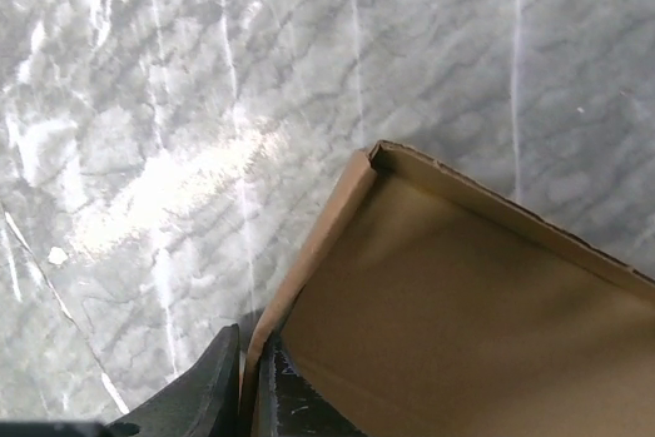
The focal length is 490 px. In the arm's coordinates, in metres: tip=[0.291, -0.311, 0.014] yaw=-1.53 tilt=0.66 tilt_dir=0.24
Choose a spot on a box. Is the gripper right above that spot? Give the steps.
Box: at (447, 316)
Spot straight below the gripper: (256, 333)
Gap right in the image ~ 0.056 m
Gap up in the image ~ 0.010 m
Image right, in the arm's axes = (cos(yaw), sin(yaw)) = (cos(-1.53), sin(-1.53)) = (0.041, -0.999)
Image up, in the arm's axes = (-sin(yaw), cos(yaw)) = (0.999, 0.041)
Move = gap right * image right + gap up * image up = 0.056 * (0.041, -0.999) + 0.010 * (0.999, 0.041) = (0.012, -0.056) m
Goal = tip + move = (0.291, -0.311) + (0.012, -0.056) = (0.303, -0.367) m
Length of the move = sqrt(0.012**2 + (-0.056)**2) = 0.057 m
Lined up (within 0.02 m)? 0.057 >= 0.02, so no
